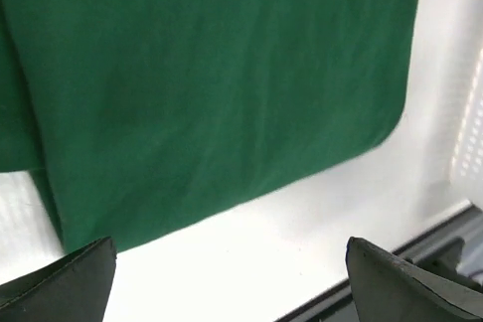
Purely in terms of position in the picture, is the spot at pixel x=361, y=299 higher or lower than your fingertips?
Lower.

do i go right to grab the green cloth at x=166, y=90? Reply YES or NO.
NO.

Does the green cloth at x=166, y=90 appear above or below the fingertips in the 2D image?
Above.

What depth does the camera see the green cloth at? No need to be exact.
19cm.

